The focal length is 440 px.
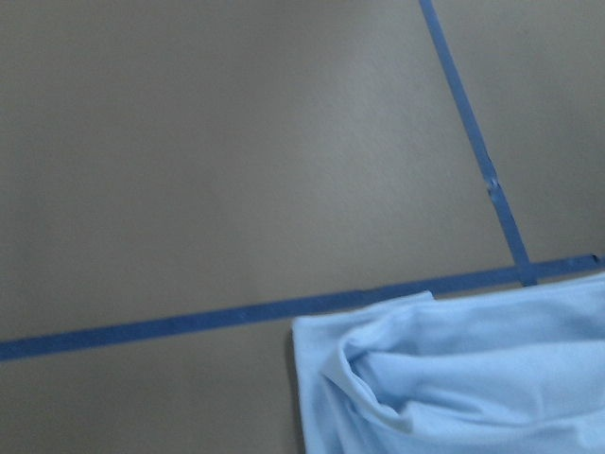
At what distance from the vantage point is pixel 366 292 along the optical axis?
24.4 centimetres

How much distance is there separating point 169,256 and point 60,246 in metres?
0.058

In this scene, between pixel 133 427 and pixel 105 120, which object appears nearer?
pixel 133 427

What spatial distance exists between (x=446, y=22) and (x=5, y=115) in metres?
0.307

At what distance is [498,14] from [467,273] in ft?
0.713

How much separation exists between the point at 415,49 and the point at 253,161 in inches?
5.91

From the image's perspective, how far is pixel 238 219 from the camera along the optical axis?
0.252 metres

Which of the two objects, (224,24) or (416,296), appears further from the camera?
(224,24)

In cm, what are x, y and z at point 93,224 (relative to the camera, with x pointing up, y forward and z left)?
(0.3, 24.1, 11.5)

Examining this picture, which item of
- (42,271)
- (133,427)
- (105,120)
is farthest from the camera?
(105,120)

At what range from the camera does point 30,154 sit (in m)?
0.253

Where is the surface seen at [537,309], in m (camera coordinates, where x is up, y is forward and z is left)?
(-0.045, 0.247, -0.132)

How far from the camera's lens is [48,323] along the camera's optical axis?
22.0 cm

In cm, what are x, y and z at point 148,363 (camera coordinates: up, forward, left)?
(-6.7, 21.8, 7.7)

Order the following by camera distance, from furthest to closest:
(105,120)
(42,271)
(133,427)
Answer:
(105,120) > (42,271) > (133,427)

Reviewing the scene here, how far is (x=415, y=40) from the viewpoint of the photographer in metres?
0.320

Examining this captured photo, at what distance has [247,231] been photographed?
25.0 cm

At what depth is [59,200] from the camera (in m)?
0.244

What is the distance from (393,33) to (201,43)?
0.451 ft

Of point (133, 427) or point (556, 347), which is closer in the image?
point (133, 427)

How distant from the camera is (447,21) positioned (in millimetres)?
331

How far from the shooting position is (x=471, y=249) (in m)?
0.261

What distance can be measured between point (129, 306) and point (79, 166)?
0.292 feet
